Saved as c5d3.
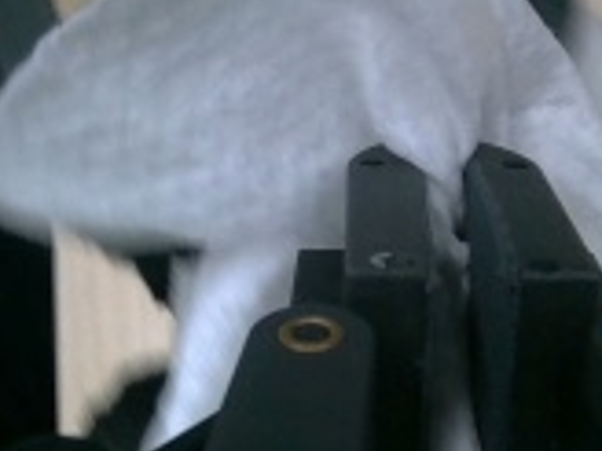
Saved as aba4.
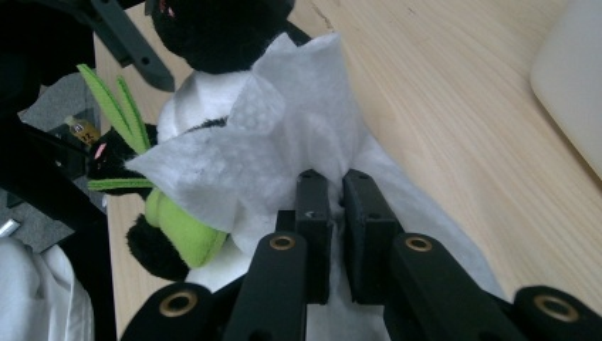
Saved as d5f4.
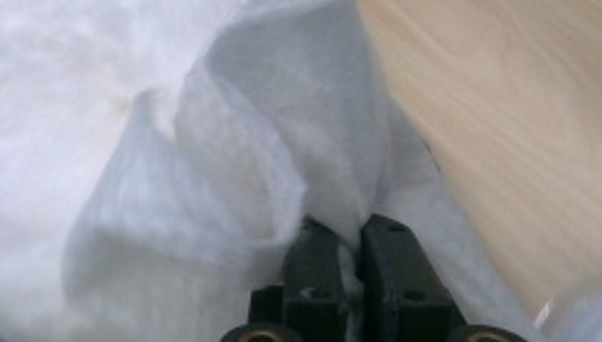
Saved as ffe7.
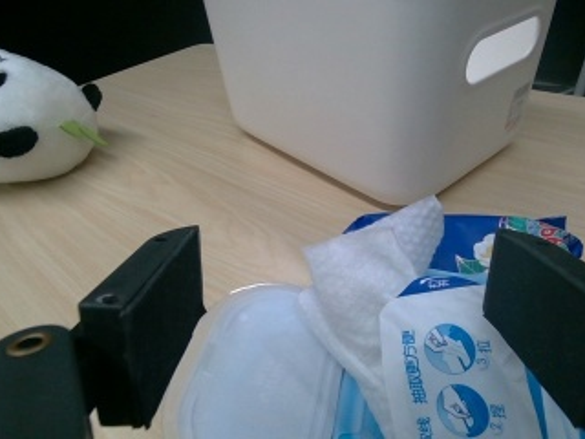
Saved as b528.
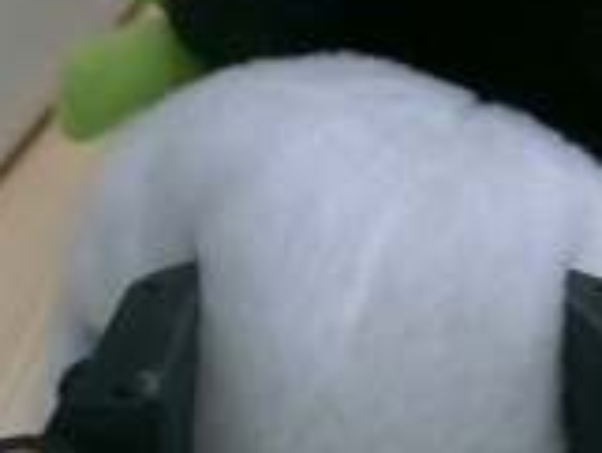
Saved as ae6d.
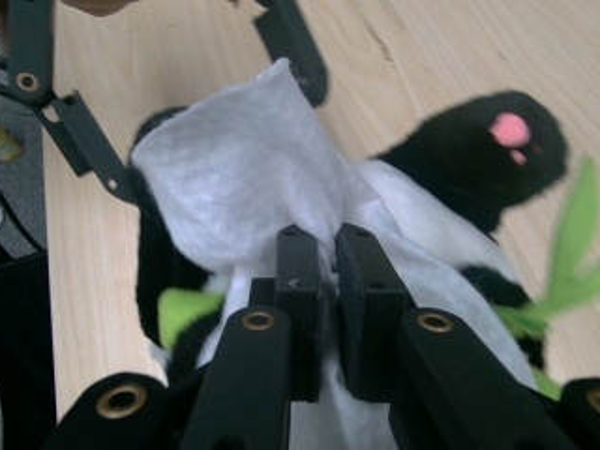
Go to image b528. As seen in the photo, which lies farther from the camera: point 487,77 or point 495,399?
point 487,77

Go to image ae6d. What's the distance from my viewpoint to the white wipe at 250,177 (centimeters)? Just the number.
10.3

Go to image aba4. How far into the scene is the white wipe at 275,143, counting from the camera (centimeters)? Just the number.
10.2

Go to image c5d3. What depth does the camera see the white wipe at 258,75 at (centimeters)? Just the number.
10.8

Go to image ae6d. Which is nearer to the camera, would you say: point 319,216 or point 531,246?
point 319,216

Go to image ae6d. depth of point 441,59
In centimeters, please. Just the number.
31.3

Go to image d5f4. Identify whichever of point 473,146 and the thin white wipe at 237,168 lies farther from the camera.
point 473,146

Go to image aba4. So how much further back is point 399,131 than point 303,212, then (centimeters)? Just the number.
17.0

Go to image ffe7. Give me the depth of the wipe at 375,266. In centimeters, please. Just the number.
14.0

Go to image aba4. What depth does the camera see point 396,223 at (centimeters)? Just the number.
7.4

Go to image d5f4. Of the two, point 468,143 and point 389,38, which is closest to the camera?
point 468,143

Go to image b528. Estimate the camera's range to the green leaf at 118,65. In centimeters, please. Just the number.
11.9

